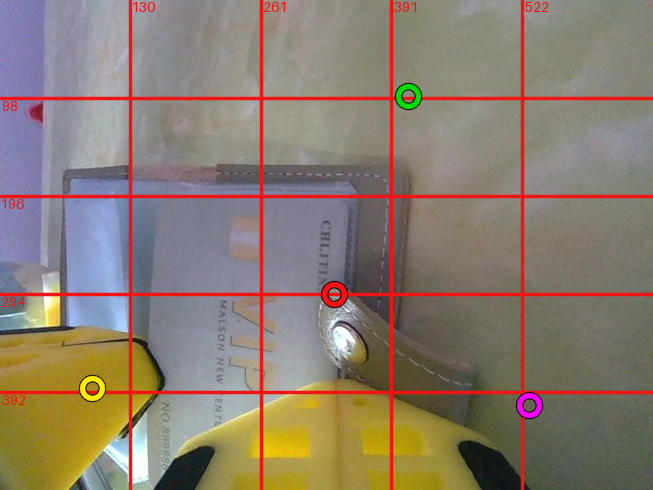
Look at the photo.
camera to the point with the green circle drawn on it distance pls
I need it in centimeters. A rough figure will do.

The image puts the point with the green circle drawn on it at a depth of 9 cm.

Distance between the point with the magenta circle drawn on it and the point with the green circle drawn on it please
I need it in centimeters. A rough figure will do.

The vector from the point with the magenta circle drawn on it to the point with the green circle drawn on it has a length of 7 cm.

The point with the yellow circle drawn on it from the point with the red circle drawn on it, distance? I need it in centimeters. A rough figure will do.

The segment joining the point with the yellow circle drawn on it and the point with the red circle drawn on it has a length of 6 cm.

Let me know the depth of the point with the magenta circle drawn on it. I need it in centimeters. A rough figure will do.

The point with the magenta circle drawn on it appears at a camera distance of 7 cm.

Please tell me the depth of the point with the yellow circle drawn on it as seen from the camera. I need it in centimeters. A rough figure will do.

The point with the yellow circle drawn on it is at a depth of 9 cm.

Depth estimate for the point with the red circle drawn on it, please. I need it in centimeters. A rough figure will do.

The point with the red circle drawn on it is at a depth of 9 cm.

